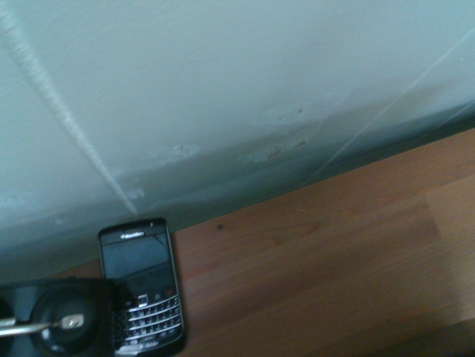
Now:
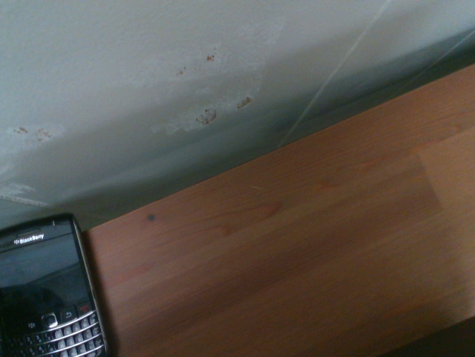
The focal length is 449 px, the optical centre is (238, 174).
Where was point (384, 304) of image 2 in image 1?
[395, 309]
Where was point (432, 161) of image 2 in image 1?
[435, 201]
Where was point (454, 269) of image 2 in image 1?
[450, 286]
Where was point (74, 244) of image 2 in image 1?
[164, 242]
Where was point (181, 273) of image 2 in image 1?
[242, 272]
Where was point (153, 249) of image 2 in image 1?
[221, 251]
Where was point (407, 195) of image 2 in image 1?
[416, 226]
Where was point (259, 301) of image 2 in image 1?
[300, 299]
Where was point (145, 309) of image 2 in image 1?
[213, 298]
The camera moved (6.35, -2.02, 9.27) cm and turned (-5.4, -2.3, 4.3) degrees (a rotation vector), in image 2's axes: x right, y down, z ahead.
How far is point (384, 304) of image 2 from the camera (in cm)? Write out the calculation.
Match in image 1: (395, 309)
Lens distortion: small
Without the rotation = (395, 309) rotated by (5.4, 2.3, -4.3) degrees = (420, 253)
Shift in y = 253 - 304 = -51 px
Pixels from centre = 253 - 174 = 79 px
Depth = (focal length * move down - pixels from centre * move ahead) / shift = (449 * (-2.02) - 79 * 9.27) / (-51) = (-906.98 - 732.33) / (-51) = -1639.31 / (-51) = 32.1 cm
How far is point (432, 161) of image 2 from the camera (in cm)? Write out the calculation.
Match in image 1: (435, 201)
Lens distortion: small
Without the rotation = (435, 201) rotated by (5.4, 2.3, -4.3) degrees = (457, 143)
Shift in x = 457 - 432 = 25 px
Pixels from centre = 457 - 238 = 219 px
Depth = (focal length * move right - pixels from centre * move ahead) / shift = (449 * 6.35 - 219 * 9.27) / 25 = (2851.15 - 2030.13) / 25 = 821.02 / 25 = 32.8 cm
